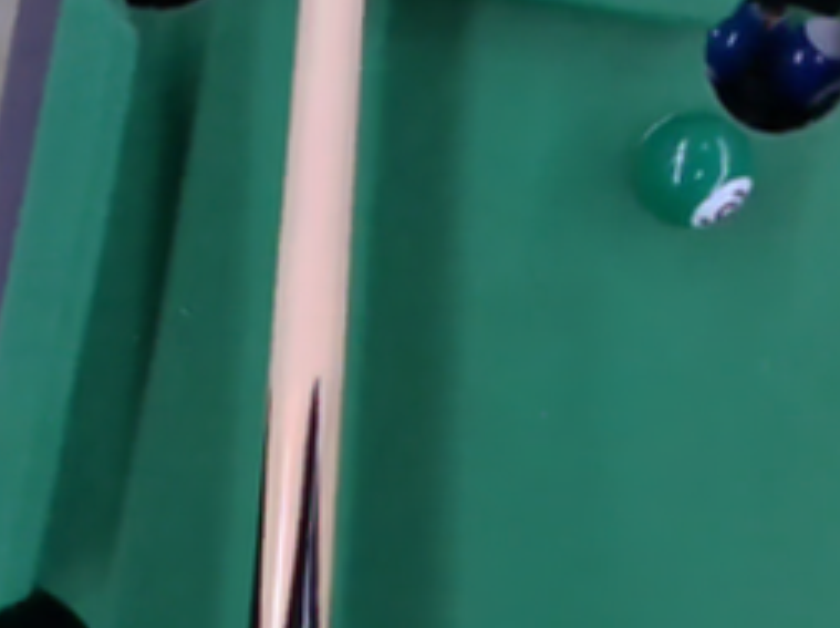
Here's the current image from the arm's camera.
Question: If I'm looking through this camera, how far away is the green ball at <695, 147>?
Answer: 33.2 cm

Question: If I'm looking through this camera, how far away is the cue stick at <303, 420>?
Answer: 32.4 cm

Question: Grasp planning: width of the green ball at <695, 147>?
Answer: 2.3 cm

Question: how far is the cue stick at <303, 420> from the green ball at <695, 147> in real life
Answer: 10.6 cm

